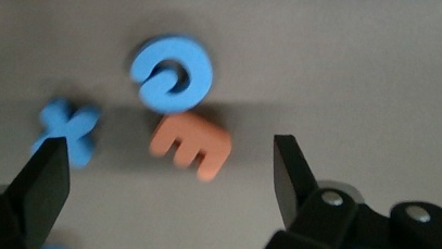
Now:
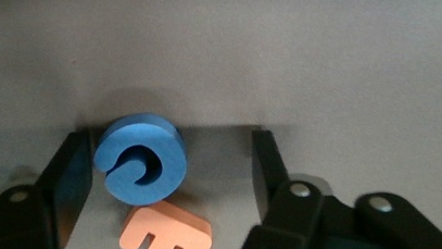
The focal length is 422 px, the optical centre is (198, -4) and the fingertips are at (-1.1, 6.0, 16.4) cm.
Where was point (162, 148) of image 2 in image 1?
[191, 62]
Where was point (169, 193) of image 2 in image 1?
[196, 102]
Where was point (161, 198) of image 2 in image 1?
[188, 107]
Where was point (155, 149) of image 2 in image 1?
[185, 63]
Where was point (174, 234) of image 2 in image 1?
[198, 140]
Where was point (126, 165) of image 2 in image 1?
[159, 76]
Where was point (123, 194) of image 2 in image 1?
[154, 103]
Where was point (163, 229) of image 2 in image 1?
[189, 135]
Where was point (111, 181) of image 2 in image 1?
[144, 91]
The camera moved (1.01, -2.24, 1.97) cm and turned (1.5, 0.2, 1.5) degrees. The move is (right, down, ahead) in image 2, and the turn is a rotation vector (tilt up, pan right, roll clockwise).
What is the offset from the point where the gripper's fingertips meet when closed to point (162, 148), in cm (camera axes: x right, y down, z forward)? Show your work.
In image 1: (191, 62)
Lens distortion: small
With the camera's turn undone = (191, 62) rotated by (-1.5, -0.2, -1.5) degrees = (191, 74)
Parallax in y = 74 - 148 = -74 px
Pixels from centre = 74 - (-4) = 78 px
Depth = (focal length · move down - pixels from centre · move ahead) / parallax = (422 · (-2.24) - 78 · 1.97) / (-74) = (-945.28 - 153.66) / (-74) = -1098.94 / (-74) = 14.9 cm
Right of the camera = (x - centre x) · depth / focal length = (162 - 198) · 14.9 / 422 = -1.3 cm
Down from the camera = (y - centre y) · depth / focal length = (148 - (-4)) · 14.9 / 422 = 5.4 cm
From the fingertips = (right, down, depth) - fingertips = (-1.3, 5.4, 14.9) - (-1.1, 6.0, 16.4) = (-0.2, -0.6, -1.5) cm
Between the fingers? yes
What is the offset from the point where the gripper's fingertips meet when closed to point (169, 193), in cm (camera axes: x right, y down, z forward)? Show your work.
In image 1: (196, 102)
Lens distortion: small
With the camera's turn undone = (196, 102) rotated by (-1.5, -0.2, -1.5) degrees = (197, 114)
Parallax in y = 114 - 193 = -79 px
Pixels from centre = 114 - (-4) = 118 px
Depth = (focal length · move down - pixels from centre · move ahead) / parallax = (422 · (-2.24) - 118 · 1.97) / (-79) = (-945.28 - 232.46) / (-79) = -1177.74 / (-79) = 14.9 cm
Right of the camera = (x - centre x) · depth / focal length = (169 - 198) · 14.9 / 422 = -1.0 cm
Down from the camera = (y - centre y) · depth / focal length = (193 - (-4)) · 14.9 / 422 = 7.0 cm
From the fingertips = (right, down, depth) - fingertips = (-1.0, 7.0, 14.9) - (-1.1, 6.0, 16.4) = (0.1, 1.0, -1.5) cm
Between the fingers? yes
